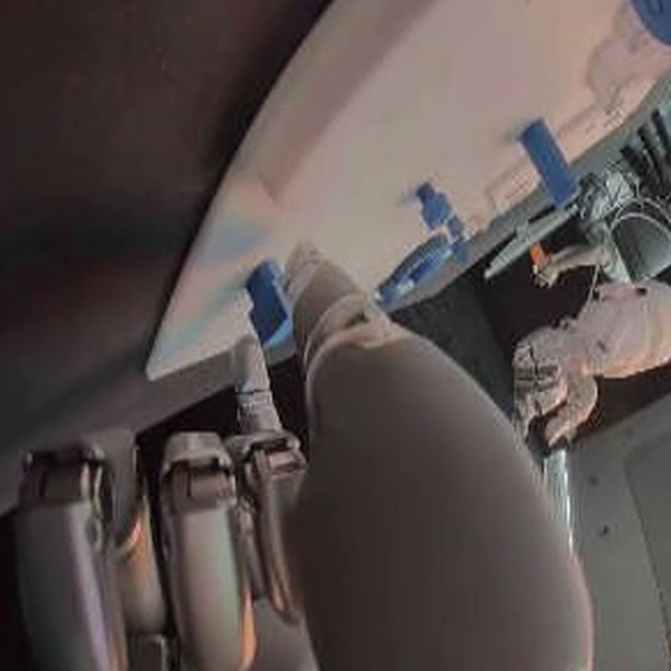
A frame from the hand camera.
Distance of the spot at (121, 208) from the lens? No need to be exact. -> 72 millimeters.
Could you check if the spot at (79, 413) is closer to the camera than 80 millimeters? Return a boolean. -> false
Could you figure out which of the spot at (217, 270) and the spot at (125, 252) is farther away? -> Farther: the spot at (217, 270)
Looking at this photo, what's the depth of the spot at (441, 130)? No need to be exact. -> About 100 millimeters from the camera.
